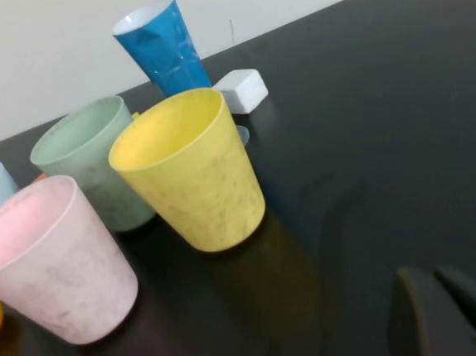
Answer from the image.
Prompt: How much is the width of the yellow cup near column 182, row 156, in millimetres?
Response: It's about 66 mm across.

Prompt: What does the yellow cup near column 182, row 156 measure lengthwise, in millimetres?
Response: Looks like 106 mm.

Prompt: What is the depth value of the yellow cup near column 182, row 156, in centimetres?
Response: 26.5 cm or so.

